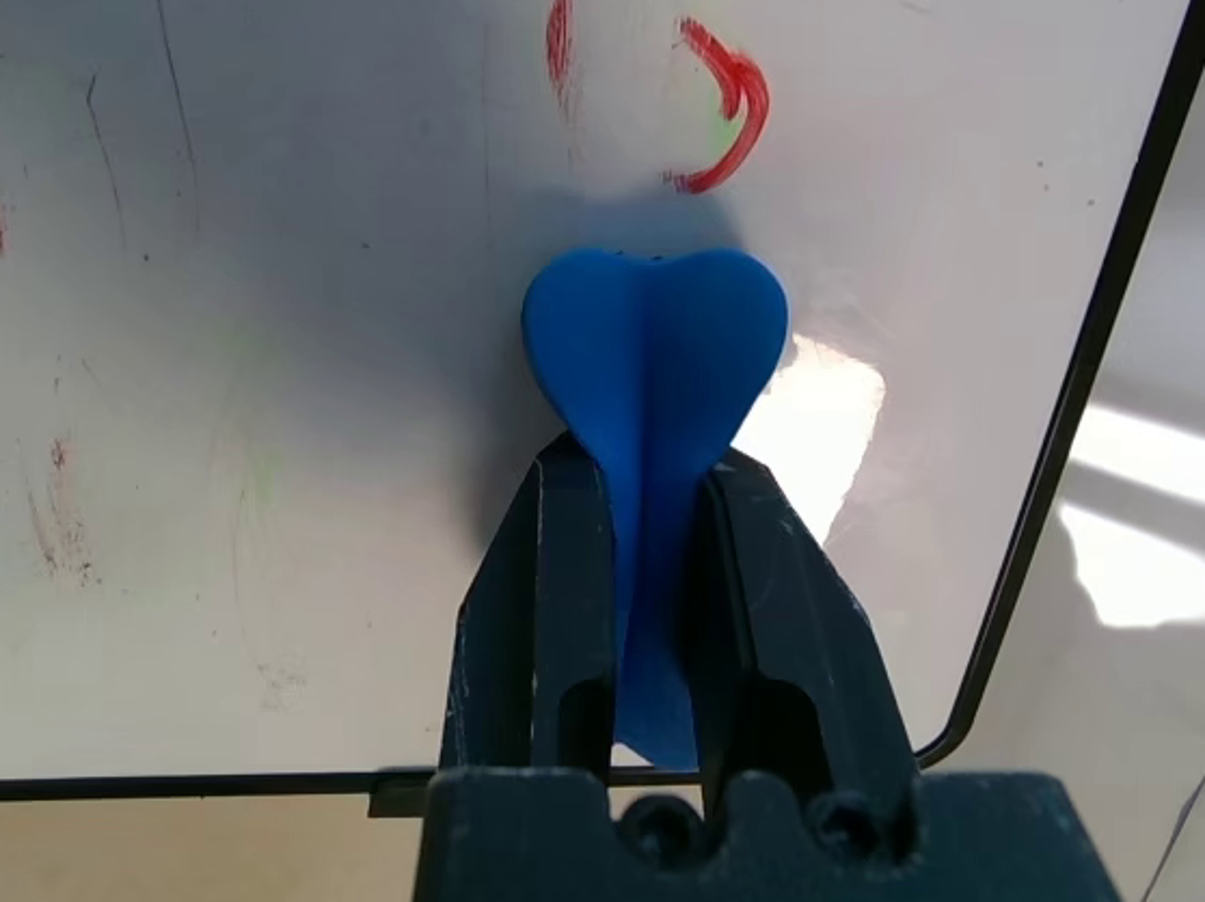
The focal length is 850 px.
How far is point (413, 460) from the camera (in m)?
0.143
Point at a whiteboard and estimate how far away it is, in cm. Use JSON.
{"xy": [247, 149], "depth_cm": 11.6}
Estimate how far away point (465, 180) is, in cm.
12.3
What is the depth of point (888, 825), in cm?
6.3
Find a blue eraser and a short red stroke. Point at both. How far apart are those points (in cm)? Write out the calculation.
Blue eraser: at (655, 354), depth ≈ 11.0 cm
Short red stroke: at (741, 80), depth ≈ 12.3 cm
Gap across the image ≈ 4.3 cm
Depth gap = 12.3 - 11.0 = 1.3 cm
Straight-line distance = sqrt(gap across the image^2 + depth gap^2) = sqrt(4.3^2 + 1.3^2) = 4.5 cm
